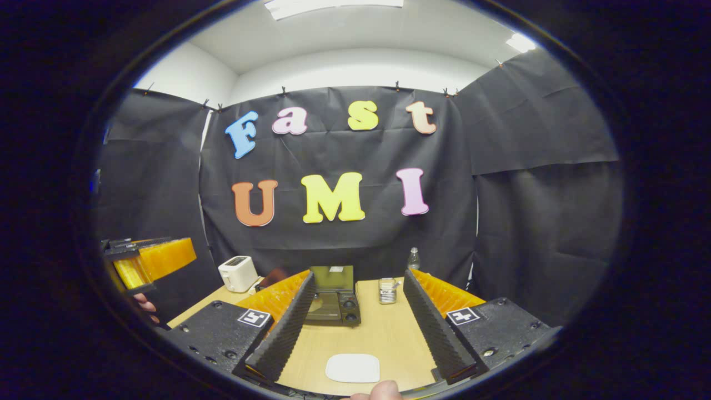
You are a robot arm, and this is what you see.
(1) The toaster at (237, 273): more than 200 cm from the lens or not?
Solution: no
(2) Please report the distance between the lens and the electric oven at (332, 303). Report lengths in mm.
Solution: Somewhere near 475 mm.
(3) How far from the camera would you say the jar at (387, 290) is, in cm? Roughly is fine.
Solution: It's roughly 65 cm from the lens.
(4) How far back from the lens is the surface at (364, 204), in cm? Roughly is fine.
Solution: About 99 cm.
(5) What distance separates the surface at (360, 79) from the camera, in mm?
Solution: It's 1052 mm away.
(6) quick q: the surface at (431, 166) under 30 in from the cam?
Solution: no
